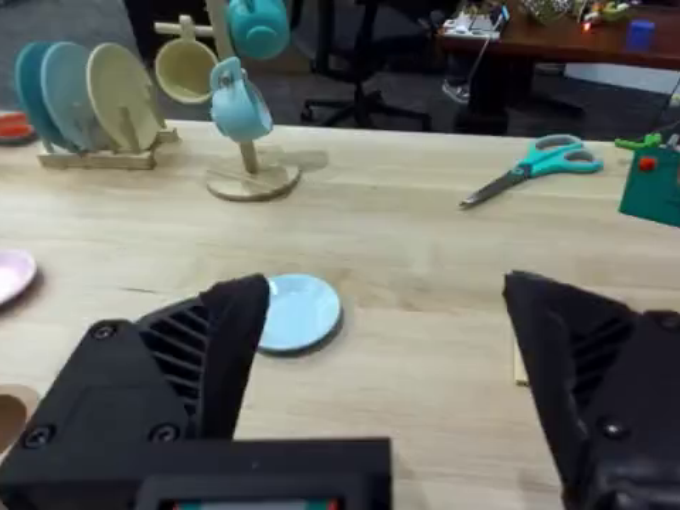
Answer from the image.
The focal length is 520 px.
| the spot at pixel (275, 378)/the spot at pixel (298, 47) farther from lens | spot at pixel (298, 47) |
| the spot at pixel (398, 193)/the light-blue plate at (293, 312) farther from lens | spot at pixel (398, 193) |
| the spot at pixel (288, 138)/the spot at pixel (289, 376) farther from lens | spot at pixel (288, 138) |
| the spot at pixel (332, 123)/the spot at pixel (356, 230) farther from lens | spot at pixel (332, 123) |
| Euclidean distance the spot at pixel (398, 193) to the light-blue plate at (293, 312) (cm) | 19.7 |
